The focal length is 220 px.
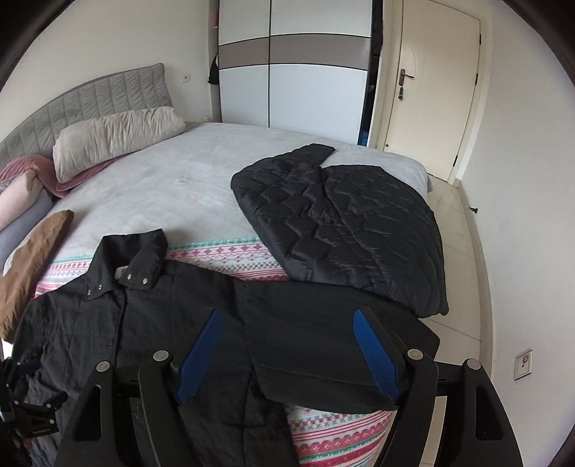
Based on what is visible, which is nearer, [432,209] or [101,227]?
[101,227]

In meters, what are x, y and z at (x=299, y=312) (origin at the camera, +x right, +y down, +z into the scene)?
(0.017, 0.091, 0.328)

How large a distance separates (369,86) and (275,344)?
1.873m

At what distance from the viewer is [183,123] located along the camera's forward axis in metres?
1.173

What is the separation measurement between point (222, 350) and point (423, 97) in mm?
2492

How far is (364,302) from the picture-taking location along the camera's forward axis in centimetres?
32.4

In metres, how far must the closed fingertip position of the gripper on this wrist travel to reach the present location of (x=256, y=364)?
0.198

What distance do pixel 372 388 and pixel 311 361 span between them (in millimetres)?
99

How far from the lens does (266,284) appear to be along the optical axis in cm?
37.3

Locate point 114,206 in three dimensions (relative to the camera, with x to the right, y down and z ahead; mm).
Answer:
(-654, -174, 637)

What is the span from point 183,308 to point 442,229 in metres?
1.621

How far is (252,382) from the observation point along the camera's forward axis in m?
0.262

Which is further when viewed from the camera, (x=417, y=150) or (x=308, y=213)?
(x=417, y=150)

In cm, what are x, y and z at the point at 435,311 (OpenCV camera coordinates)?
(30.7, 12.3, 37.7)

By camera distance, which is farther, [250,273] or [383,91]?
[383,91]

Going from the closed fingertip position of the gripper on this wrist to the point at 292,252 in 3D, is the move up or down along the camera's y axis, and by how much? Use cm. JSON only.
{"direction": "up", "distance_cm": 3.7}

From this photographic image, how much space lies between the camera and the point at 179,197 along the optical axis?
2.143ft

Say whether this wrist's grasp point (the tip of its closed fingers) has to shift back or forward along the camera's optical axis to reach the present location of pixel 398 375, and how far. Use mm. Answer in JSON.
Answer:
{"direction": "back", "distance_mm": 66}

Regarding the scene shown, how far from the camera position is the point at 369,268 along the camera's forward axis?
14.23 inches

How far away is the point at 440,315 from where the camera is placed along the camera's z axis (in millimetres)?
834

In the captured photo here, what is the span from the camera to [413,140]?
1.839 metres

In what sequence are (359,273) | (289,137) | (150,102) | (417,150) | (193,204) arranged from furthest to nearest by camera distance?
(417,150), (150,102), (289,137), (193,204), (359,273)

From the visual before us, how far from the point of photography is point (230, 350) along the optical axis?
0.297 meters

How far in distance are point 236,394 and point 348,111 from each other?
193.6 centimetres

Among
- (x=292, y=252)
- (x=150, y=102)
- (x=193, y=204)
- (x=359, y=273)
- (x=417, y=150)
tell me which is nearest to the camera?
(x=359, y=273)

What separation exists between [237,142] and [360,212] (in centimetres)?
79.9

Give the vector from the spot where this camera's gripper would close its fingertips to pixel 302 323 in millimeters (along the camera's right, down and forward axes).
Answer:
(20, 68, 187)
